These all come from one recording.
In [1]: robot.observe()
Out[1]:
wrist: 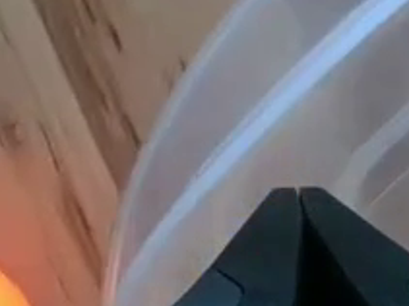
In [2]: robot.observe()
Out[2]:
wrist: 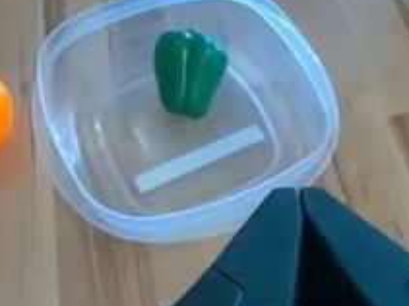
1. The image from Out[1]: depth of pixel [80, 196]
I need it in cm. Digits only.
12.7
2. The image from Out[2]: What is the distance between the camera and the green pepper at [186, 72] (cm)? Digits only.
39.7
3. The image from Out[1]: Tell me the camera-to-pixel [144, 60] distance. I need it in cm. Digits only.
11.7
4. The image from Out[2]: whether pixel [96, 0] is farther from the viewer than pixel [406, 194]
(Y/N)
Y
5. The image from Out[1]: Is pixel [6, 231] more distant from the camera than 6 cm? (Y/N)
Y
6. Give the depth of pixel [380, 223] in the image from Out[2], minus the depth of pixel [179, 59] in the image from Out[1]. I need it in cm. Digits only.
26.8
